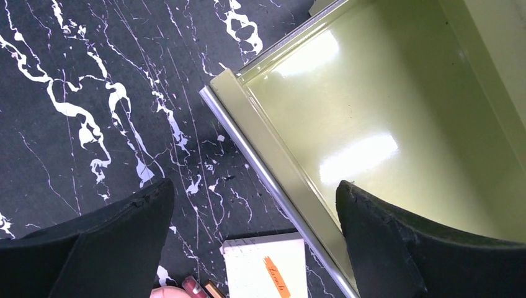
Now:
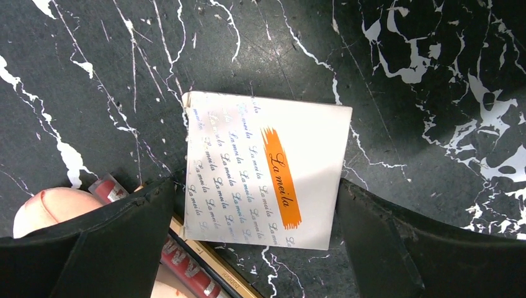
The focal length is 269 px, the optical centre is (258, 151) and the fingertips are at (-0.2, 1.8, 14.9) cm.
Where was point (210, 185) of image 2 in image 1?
[242, 288]
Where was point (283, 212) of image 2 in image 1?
[280, 293]
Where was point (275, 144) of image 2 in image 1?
[270, 262]
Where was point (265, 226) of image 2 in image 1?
out of view
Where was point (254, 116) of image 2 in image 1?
[257, 251]
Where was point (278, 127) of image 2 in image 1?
[270, 255]
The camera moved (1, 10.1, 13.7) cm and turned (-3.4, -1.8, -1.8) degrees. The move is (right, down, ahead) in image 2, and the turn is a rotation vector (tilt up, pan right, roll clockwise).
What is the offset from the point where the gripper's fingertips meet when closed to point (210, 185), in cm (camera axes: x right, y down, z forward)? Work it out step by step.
Match in image 1: (242, 288)
Lens distortion: small
Without the rotation = (242, 288) rotated by (3.4, 1.8, 1.8) degrees = (247, 268)
Shift in y = 268 − 185 = 83 px
Pixels from centre = 268 − 151 = 117 px
Depth = (focal length × move down − pixels from centre × move ahead) ÷ shift = (269 × 10.1 − 117 × 13.7) ÷ 83 = (2716.9 − 1602.9) ÷ 83 = 1114 ÷ 83 = 13.4 cm
Right of the camera = (x − centre x) × depth ÷ focal length = (210 − 258) × 13.4 ÷ 269 = -2.4 cm
Down from the camera = (y − centre y) × depth ÷ focal length = (185 − 151) × 13.4 ÷ 269 = 1.7 cm
Offset = (right, down, depth) − fingertips = (-2.4, 1.7, 13.4) − (-0.2, 1.8, 14.9) = (-2.2, -0.1, -1.5) cm
Would the fingertips close on that exact spot? maybe
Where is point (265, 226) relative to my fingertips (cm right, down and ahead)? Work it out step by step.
Match in image 1: out of view, so can't triangulate
Estimated depth ≈ 14.3 cm
Right of the camera = (x − centre x) × depth ÷ focal length = (265 − 258) × 14.3 ÷ 269 = 0.4 cm
Down from the camera = (y − centre y) × depth ÷ focal length = (226 − 151) × 14.3 ÷ 269 = 4.0 cm
Offset = (right, down, depth) − fingertips = (0.4, 4.0, 14.3) − (-0.2, 1.8, 14.9) = (0.6, 2.2, -0.6) cm
Would the fingertips close on that exact spot? yes
